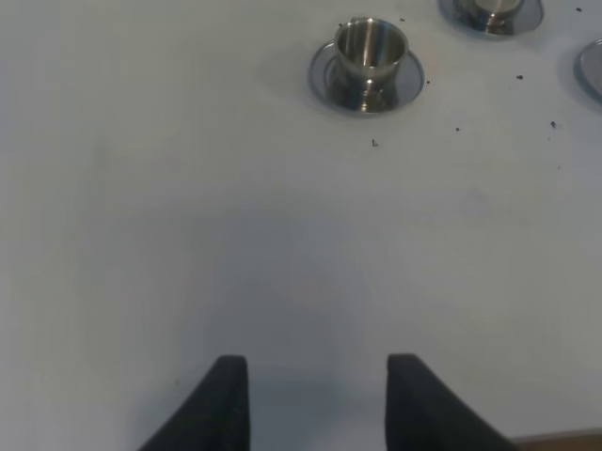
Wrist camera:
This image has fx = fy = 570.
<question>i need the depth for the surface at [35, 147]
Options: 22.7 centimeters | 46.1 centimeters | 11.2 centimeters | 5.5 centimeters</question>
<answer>46.1 centimeters</answer>
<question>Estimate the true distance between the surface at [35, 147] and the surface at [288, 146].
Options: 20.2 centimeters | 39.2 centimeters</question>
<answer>20.2 centimeters</answer>
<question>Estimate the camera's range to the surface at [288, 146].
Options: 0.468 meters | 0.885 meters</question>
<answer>0.468 meters</answer>
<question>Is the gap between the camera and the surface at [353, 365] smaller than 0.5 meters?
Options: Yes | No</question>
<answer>Yes</answer>
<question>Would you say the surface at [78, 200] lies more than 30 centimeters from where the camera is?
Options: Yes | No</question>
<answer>Yes</answer>
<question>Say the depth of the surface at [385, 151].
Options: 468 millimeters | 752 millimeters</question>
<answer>468 millimeters</answer>
